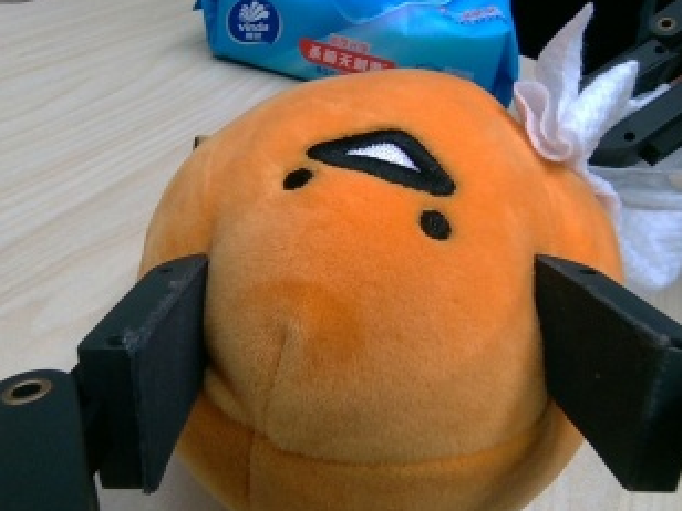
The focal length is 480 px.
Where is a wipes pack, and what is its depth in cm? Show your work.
Position in the image: (311, 34)
Edge pixels: (211, 46), (517, 46)
Apparent size = 517 - 211 = 306 px
Actual size ≈ 19.4 cm
Depth = focal length × actual size / apparent size = 480 × 19.4 / 306 = 30.4 cm
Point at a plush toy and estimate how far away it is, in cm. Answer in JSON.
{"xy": [373, 204], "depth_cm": 7.7}
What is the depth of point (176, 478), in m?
0.14
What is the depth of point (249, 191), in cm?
8.4
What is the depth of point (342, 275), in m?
0.07
